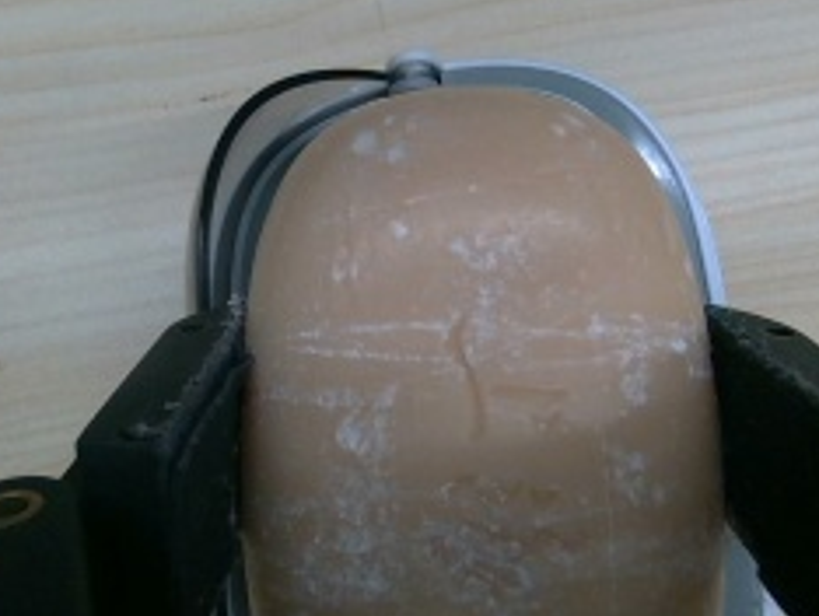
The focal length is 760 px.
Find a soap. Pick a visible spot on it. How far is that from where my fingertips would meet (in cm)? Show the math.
Where the fingertips would meet: pixel (478, 355), depth ≈ 11.2 cm
Soap: pixel (484, 495), depth ≈ 7.7 cm
Ahead = object depth − fingertip depth = 7.7 − 11.2 = -3.5 cm
Right of the fingertips ≈ -0.3 cm
Down from the fingertips ≈ 1.2 cm
Distance = √(ahead² + right² + down²) = √((-3.5)² + (-0.3)² + 1.2²) = 3.7 cm
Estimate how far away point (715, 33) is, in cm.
19.2
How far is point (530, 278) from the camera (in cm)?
8.2
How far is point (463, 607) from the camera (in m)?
0.076
